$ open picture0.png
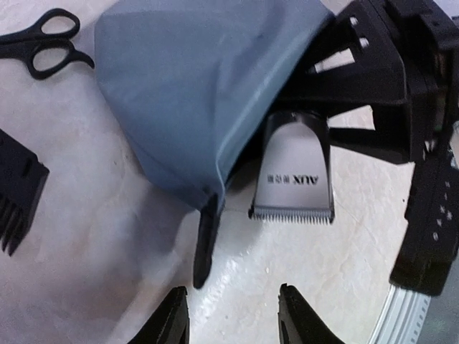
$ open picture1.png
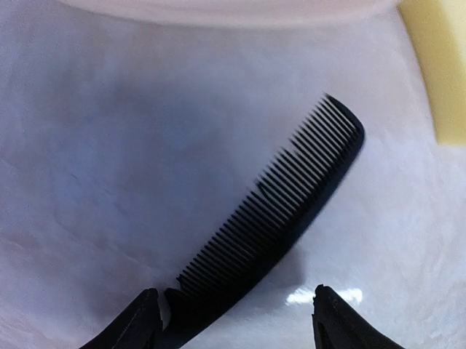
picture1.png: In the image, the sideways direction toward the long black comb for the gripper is right.
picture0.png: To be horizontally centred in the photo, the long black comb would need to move right.
